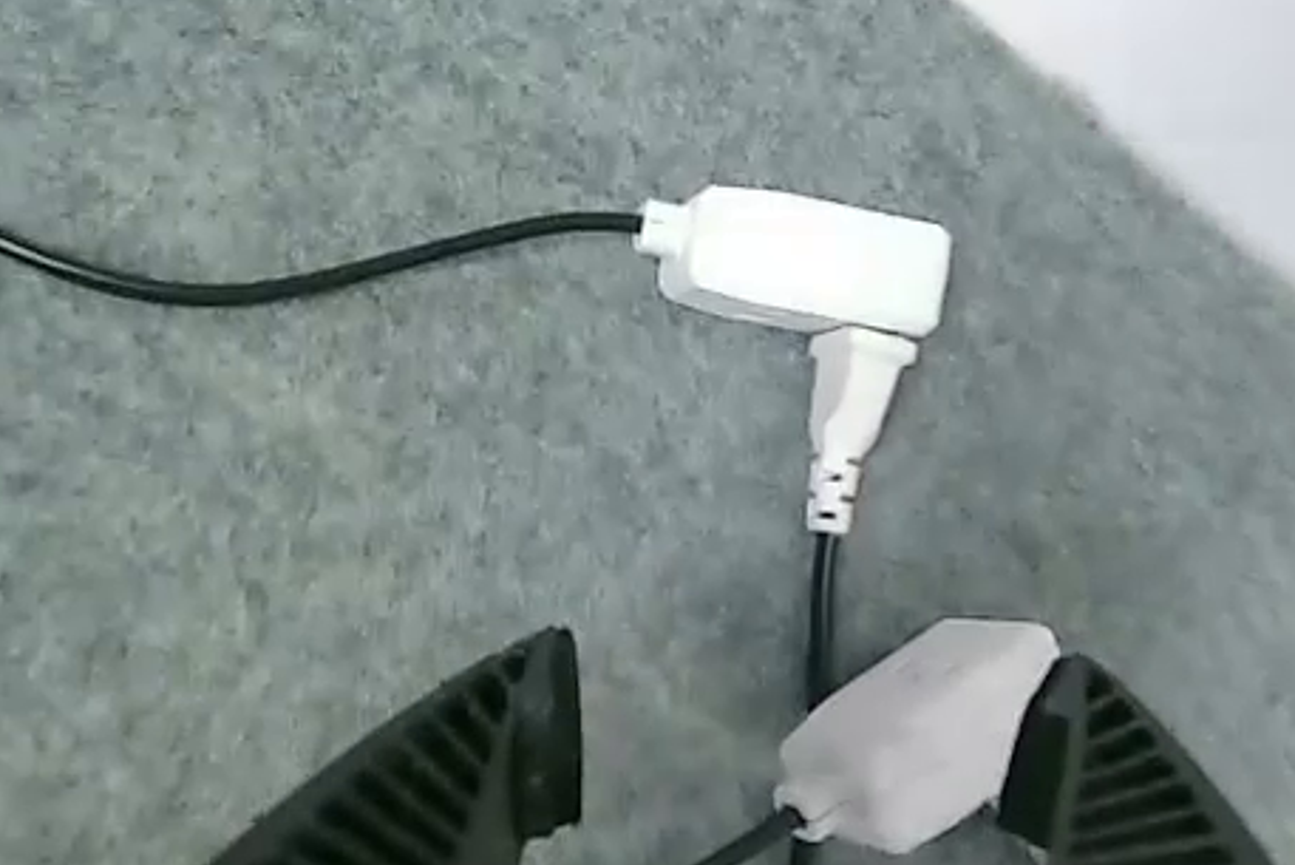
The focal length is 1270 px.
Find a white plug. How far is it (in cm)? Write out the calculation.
Pixel: (902, 755)
Edge pixels: (880, 665), (976, 809)
Apparent size = √((976 − 880)² + (809 − 665)²) = 173 px
Real size ≈ 3.1 cm
Depth = focal length × real size ÷ apparent size = 1270 × 3.1 ÷ 173 = 22.8 cm
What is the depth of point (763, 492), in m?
0.246
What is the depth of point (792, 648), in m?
0.243
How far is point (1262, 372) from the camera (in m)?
0.288
